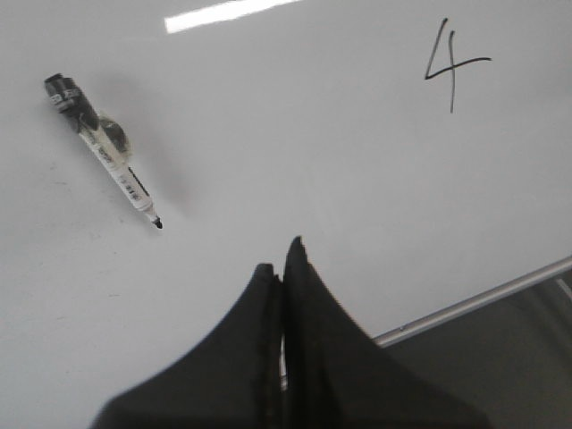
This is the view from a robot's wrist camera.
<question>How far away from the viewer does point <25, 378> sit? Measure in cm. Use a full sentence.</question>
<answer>In this image, the depth of point <25, 378> is roughly 38.7 cm.</answer>
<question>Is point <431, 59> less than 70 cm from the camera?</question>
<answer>yep</answer>
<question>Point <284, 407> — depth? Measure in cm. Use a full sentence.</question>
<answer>Point <284, 407> lies at roughly 8.8 cm from the camera.</answer>
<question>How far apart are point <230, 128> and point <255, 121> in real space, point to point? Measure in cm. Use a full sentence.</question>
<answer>Point <230, 128> and point <255, 121> are 2.2 cm apart.</answer>
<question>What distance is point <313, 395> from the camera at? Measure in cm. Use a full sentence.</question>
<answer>The camera is separated from point <313, 395> by 7.4 cm.</answer>
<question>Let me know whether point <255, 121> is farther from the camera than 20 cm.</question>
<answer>yep</answer>
